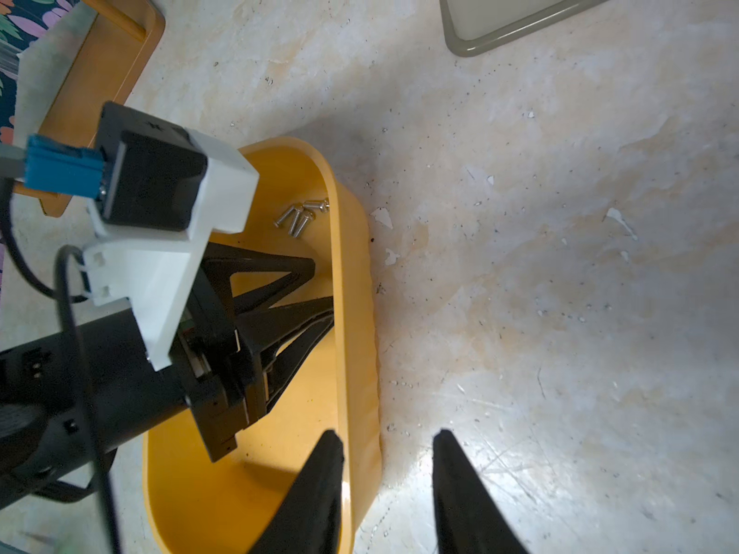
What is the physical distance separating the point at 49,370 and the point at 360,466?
5.66 inches

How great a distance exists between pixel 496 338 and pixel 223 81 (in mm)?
331

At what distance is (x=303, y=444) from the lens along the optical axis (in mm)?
235

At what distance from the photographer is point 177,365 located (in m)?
0.13

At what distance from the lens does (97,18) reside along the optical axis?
41.0 centimetres

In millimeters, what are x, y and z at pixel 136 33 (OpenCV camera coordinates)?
(-271, -262, 355)

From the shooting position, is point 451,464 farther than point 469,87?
No

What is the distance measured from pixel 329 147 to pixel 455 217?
0.380 ft

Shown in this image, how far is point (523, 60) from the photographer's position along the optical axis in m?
0.19

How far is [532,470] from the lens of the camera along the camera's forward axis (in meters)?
0.18

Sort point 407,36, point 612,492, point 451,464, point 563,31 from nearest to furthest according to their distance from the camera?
point 451,464 → point 612,492 → point 563,31 → point 407,36

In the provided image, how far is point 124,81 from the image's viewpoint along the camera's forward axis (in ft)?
1.21

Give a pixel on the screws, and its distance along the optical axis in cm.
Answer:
(305, 215), 24.7 cm

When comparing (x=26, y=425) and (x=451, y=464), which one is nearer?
(x=451, y=464)

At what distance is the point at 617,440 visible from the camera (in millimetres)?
162

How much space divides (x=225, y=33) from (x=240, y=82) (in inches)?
2.45

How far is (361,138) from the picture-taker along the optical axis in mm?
236

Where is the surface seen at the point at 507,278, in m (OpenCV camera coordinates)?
(0.083, 0.000, 0.188)
